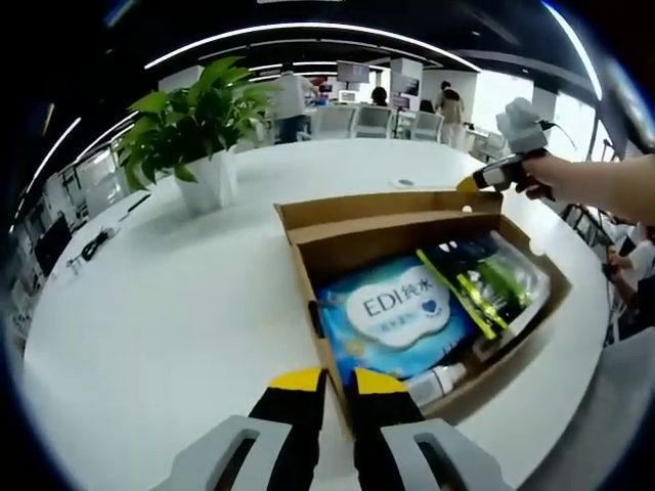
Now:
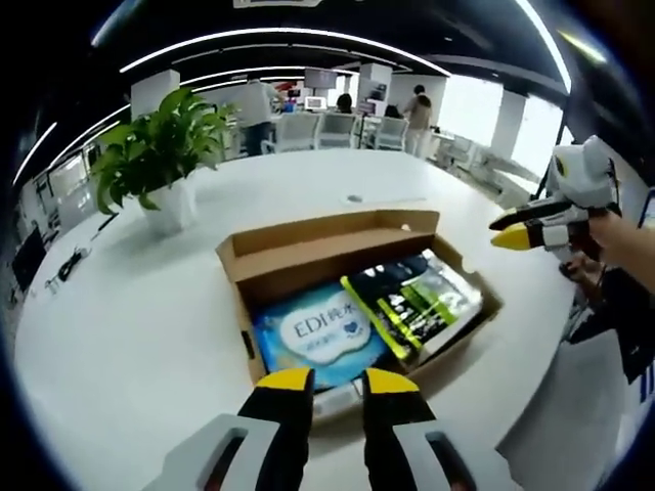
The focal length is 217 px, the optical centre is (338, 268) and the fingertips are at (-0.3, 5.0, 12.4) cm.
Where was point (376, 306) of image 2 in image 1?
[456, 282]
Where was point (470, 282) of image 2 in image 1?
[538, 266]
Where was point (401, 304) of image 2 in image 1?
[481, 282]
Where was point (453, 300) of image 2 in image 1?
[528, 281]
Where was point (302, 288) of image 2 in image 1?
[371, 261]
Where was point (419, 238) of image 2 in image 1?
[487, 217]
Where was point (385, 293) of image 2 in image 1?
[463, 268]
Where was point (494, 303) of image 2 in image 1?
[564, 285]
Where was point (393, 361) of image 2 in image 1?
[469, 347]
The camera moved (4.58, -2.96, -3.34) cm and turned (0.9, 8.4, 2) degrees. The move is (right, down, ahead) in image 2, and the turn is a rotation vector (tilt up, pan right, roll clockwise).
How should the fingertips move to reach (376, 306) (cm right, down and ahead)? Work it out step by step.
Match in image 1: (456, 282)
Lens distortion: too large to triangulate
Estimated depth ≈ 23.8 cm
Right of the camera = (x - centre x) × depth / focal length = (376 - 338) × 23.8 / 217 = 4.2 cm
Down from the camera = (y - centre y) × depth / focal length = (306 - 268) × 23.8 / 217 = 4.2 cm
Offset = (right, down, depth) - fingertips = (4.2, 4.2, 23.8) - (-0.3, 5.0, 12.4) = (4.5, -0.8, 11.4) cm
Between the fingers? no
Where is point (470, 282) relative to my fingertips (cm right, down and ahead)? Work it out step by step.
Match in image 1: (538, 266)
Lens distortion: too large to triangulate
Estimated depth ≈ 26.7 cm
Right of the camera ≈ 18.7 cm
Down from the camera ≈ 2.1 cm
Offset = (right, down, depth) - fingertips = (18.7, 2.1, 26.7) - (-0.3, 5.0, 12.4) = (19.0, -2.9, 14.3) cm
Between the fingers? no
